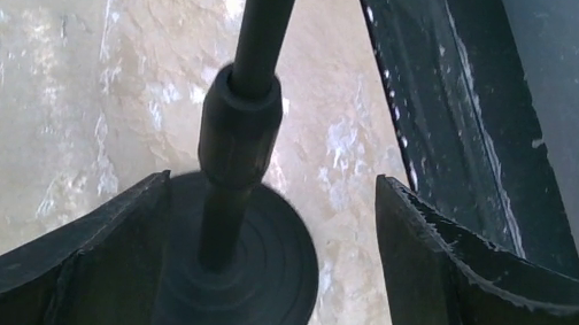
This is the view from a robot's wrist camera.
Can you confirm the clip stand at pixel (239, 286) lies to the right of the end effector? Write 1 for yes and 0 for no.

0

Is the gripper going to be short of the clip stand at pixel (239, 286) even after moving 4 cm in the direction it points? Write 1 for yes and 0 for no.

0

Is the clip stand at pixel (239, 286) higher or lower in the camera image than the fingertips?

lower

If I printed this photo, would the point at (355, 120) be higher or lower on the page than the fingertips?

higher

